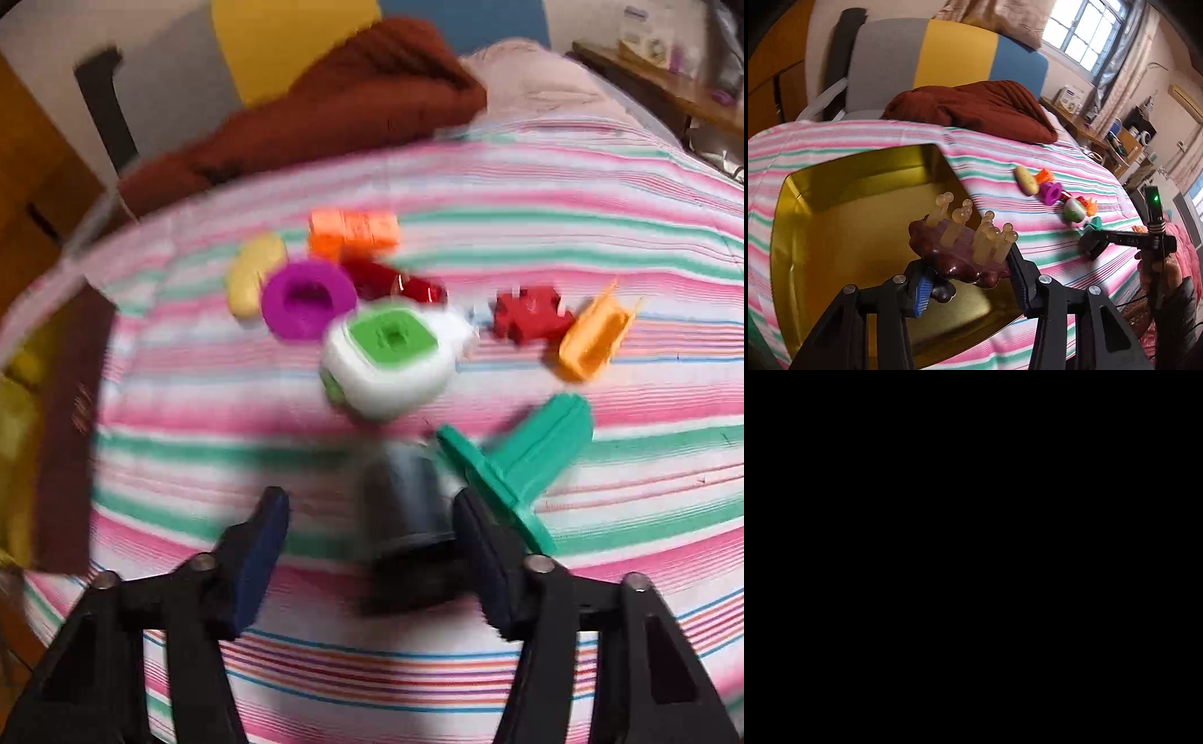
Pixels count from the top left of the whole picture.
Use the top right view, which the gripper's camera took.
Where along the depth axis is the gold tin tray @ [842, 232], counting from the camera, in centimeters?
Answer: 18.8 cm.
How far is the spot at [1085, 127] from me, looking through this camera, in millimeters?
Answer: 1032 mm.
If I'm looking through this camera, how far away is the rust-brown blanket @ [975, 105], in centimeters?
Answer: 43.9 cm.
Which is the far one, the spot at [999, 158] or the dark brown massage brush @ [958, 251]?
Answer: The spot at [999, 158].
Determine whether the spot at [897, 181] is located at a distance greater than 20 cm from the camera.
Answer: Yes.
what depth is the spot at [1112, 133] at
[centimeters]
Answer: 134.8 cm.
